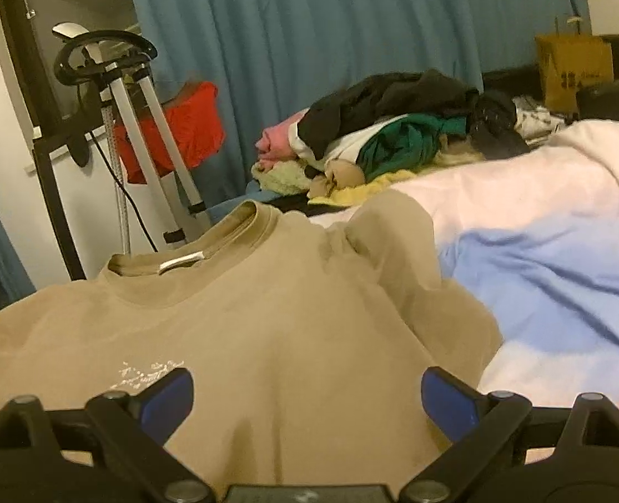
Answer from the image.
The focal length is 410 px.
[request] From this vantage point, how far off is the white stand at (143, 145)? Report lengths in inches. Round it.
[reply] 33 inches
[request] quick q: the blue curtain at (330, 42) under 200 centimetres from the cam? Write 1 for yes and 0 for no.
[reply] 1
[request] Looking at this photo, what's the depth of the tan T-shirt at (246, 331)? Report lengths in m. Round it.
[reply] 0.26 metres
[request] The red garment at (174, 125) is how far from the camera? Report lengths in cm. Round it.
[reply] 99 centimetres
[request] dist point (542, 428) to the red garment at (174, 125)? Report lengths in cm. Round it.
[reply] 107 centimetres
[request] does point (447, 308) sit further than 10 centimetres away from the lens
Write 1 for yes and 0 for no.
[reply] 1
